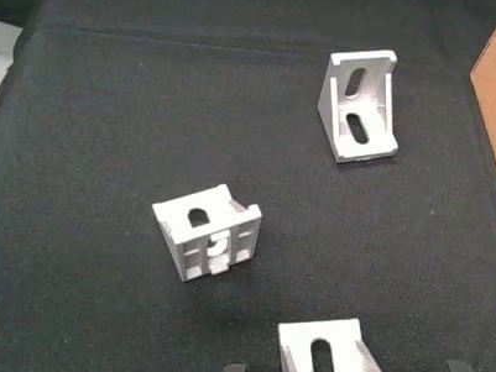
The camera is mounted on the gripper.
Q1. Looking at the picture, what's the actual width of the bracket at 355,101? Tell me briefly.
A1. roughly 0.040 metres

